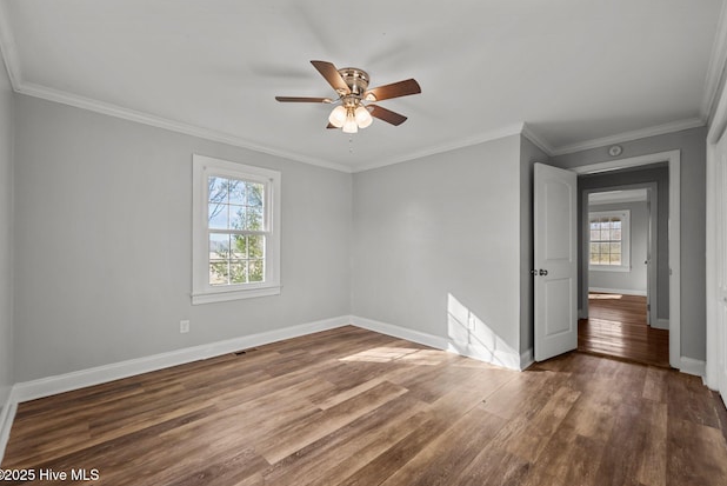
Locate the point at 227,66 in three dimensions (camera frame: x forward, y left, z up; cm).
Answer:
(230, 95, 124)

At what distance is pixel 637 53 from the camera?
206cm

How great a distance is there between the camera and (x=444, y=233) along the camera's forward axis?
3.91 metres

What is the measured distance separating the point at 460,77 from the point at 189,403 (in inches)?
128

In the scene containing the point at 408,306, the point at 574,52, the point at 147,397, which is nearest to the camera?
the point at 574,52

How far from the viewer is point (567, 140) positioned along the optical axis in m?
3.65

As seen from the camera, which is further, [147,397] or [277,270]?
[277,270]

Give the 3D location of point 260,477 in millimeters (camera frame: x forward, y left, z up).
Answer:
(1740, 555, -1266)

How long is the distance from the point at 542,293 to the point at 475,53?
252 centimetres

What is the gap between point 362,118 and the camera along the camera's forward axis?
2.22 m

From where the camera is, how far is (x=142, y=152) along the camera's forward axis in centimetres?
316

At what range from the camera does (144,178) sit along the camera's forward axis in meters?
3.17

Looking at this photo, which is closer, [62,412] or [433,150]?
[62,412]

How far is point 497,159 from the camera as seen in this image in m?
3.44

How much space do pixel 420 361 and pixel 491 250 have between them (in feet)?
4.69

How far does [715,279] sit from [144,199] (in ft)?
16.7

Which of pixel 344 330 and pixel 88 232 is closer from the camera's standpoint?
pixel 88 232

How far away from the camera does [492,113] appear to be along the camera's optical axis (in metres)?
2.99

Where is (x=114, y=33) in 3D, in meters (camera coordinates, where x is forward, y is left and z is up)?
(1.98, 1.49, 1.26)

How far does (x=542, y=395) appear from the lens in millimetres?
2641

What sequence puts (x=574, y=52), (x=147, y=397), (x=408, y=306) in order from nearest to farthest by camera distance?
(x=574, y=52) < (x=147, y=397) < (x=408, y=306)

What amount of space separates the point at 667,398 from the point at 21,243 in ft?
17.3

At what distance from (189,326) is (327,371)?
61.3 inches
